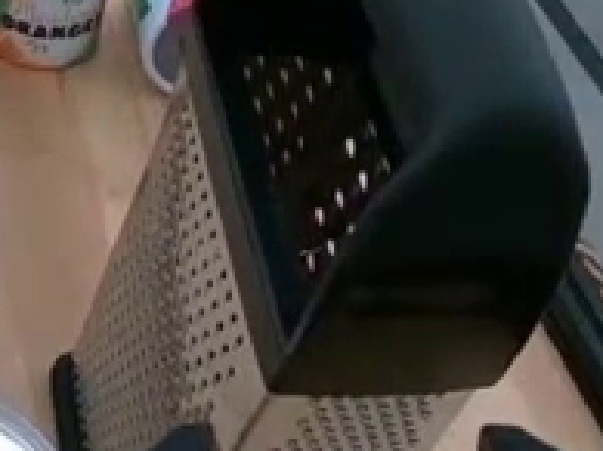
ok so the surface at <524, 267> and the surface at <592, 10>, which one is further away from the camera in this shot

The surface at <592, 10>.

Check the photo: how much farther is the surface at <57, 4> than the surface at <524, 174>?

Approximately 28.6 centimeters.

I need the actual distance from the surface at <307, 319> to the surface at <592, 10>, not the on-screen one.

Approximately 225.2 centimeters.

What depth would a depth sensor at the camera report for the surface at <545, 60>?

Approximately 17.8 centimeters.

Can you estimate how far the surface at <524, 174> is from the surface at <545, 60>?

Approximately 2.0 centimeters.

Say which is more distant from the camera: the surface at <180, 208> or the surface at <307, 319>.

The surface at <180, 208>.

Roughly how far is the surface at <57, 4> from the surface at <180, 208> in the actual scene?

Approximately 23.7 centimeters.

